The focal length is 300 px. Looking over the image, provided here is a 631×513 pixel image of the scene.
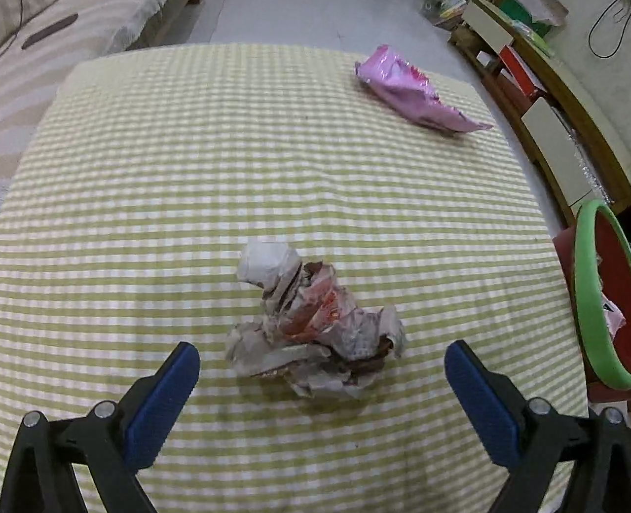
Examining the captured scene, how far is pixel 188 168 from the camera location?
0.636 feet

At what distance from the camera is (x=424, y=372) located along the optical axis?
16.9 cm

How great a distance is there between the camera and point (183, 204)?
0.182 meters

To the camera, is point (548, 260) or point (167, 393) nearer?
point (167, 393)

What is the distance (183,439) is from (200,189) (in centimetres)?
15.4

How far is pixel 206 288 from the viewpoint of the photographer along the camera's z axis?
0.165 meters

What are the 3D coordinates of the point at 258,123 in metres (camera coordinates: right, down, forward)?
(-0.045, -0.105, 0.223)

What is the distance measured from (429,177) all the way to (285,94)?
145mm

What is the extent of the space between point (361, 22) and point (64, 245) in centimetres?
176.9

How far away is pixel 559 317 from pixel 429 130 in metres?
0.220

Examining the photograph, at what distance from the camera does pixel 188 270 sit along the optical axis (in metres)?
0.166

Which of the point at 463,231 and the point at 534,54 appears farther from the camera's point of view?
the point at 534,54

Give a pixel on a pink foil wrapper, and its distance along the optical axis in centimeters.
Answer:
(417,92), 24.1 centimeters

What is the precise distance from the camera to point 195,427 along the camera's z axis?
0.132 meters

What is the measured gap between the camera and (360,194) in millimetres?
213

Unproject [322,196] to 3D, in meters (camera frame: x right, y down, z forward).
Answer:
(0.005, -0.041, 0.206)

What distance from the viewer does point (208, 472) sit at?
0.123 m

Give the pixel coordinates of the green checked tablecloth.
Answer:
(276, 171)

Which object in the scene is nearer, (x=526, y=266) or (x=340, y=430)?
(x=340, y=430)

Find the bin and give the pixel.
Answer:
(592, 294)
